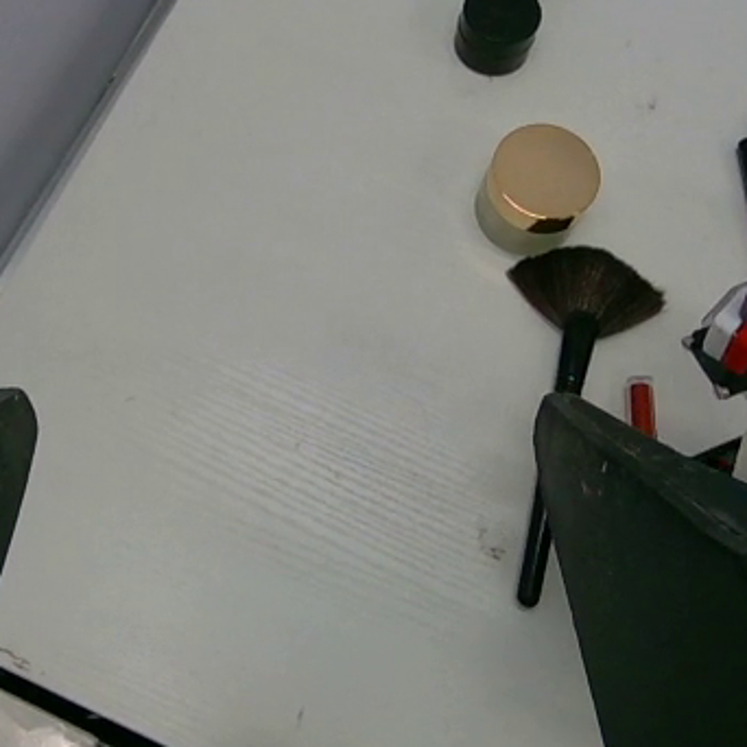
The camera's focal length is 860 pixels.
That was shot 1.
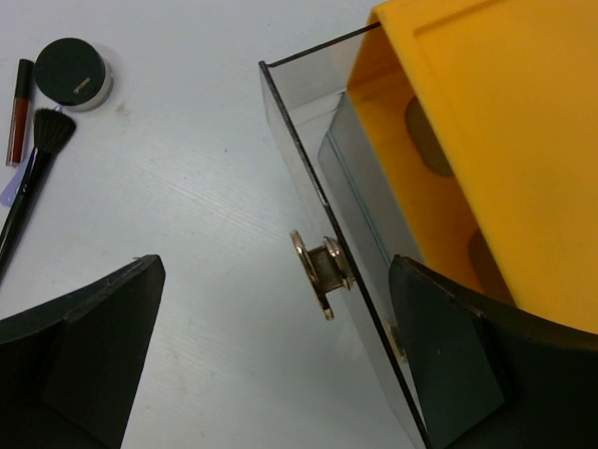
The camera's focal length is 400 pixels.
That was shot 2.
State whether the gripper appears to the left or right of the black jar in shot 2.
Right
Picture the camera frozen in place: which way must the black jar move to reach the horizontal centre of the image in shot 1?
Left
